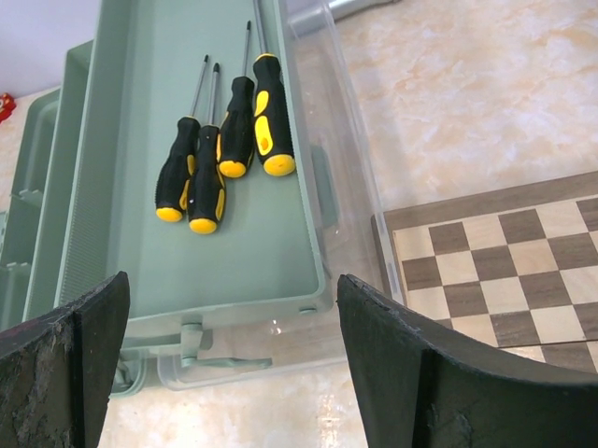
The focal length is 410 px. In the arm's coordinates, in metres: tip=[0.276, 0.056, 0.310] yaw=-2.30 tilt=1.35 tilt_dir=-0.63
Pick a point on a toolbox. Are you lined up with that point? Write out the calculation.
Toolbox: at (244, 277)
Spot straight below the gripper: (353, 373)
Offset right in the picture ≈ -0.033 m
Offset up in the picture ≈ 0.037 m
Picture right, in the arm's axes = (cos(yaw), sin(yaw)) = (cos(-2.30), sin(-2.30)) = (-0.666, -0.746)
Picture up, in the arm's axes = (-sin(yaw), cos(yaw)) = (0.746, -0.666)
Move = offset right * picture right + offset up * picture up = -0.033 * (-0.666, -0.746) + 0.037 * (0.746, -0.666) = (0.050, 0.000) m
New position = tip + move = (0.276, 0.056) + (0.050, 0.000) = (0.326, 0.056) m
Length of the move = sqrt(0.050^2 + 0.000^2) = 0.050 m
Lined up (within 0.02 m)? 0.050 >= 0.02, so no
